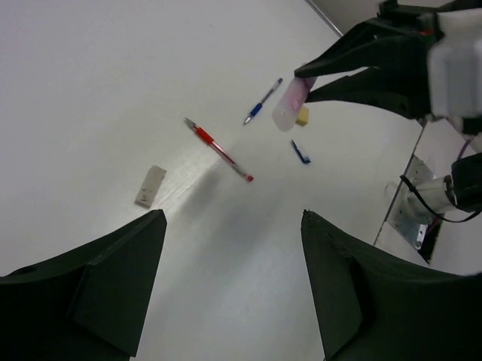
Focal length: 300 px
The correct sideways move for the gripper to avoid the blue pen at (258, 107) is to the left.
Horizontally, the gripper falls on this side of the red pen at (201, 133) in the photo: right
